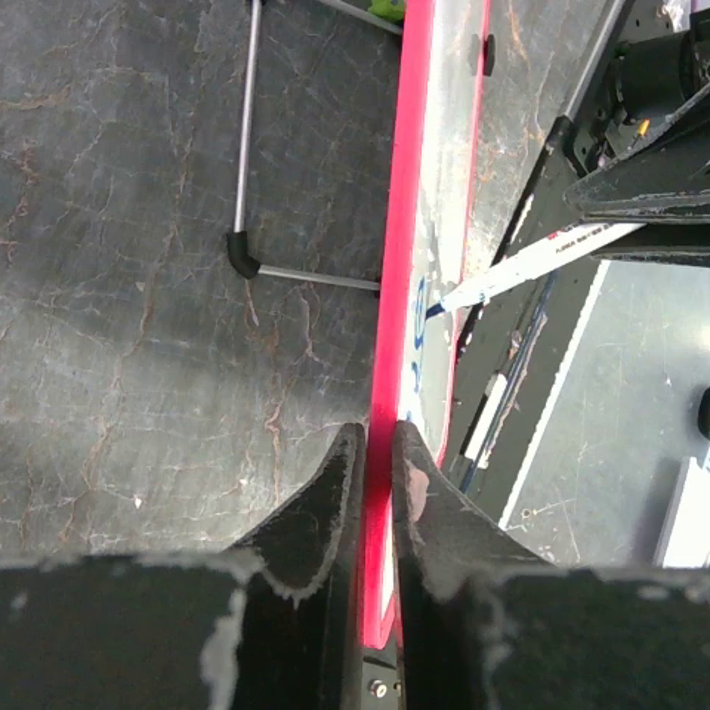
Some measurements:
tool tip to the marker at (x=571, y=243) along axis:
7.0 centimeters
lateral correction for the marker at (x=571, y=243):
right: 5.9 centimeters
